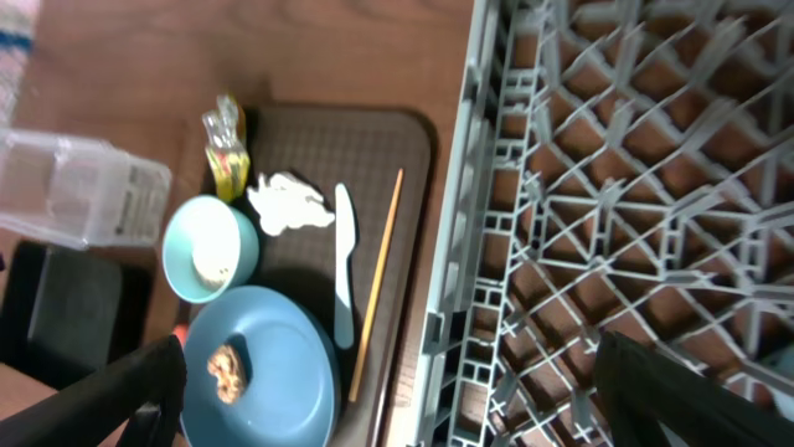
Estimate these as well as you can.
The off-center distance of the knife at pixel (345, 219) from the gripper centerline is 2.1 in left.
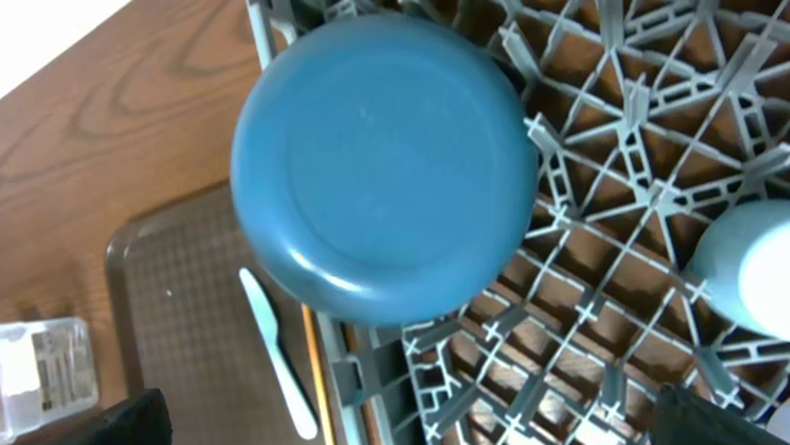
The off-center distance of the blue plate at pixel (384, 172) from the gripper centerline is 0.7 in left.
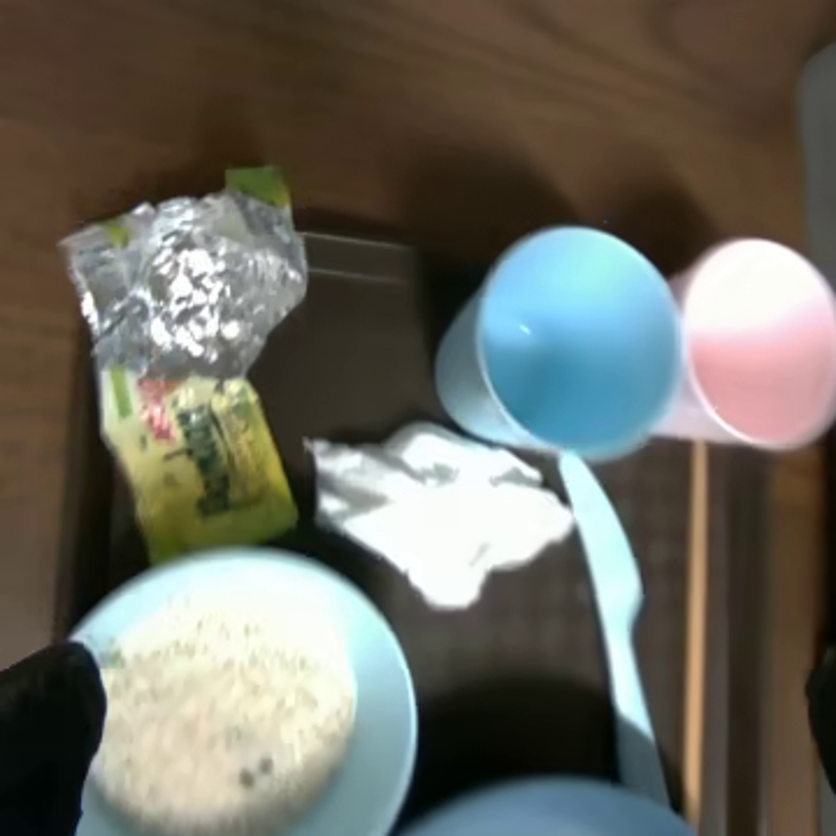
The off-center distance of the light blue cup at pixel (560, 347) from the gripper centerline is 1.6 in right.
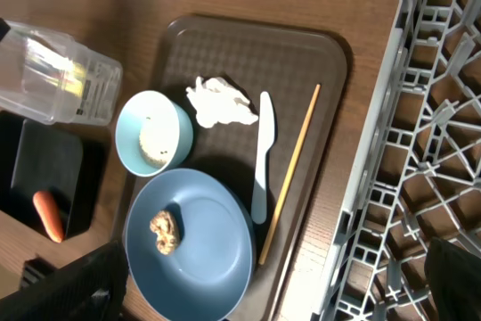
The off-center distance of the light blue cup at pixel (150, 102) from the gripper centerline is 7.5 in left.
